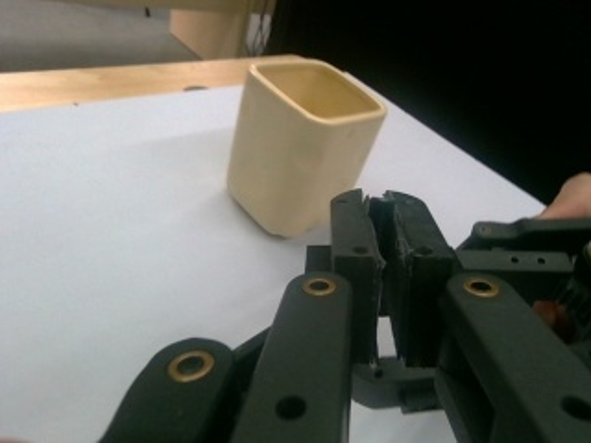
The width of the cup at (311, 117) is 97 millimeters.
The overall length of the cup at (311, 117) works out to 137 millimeters.
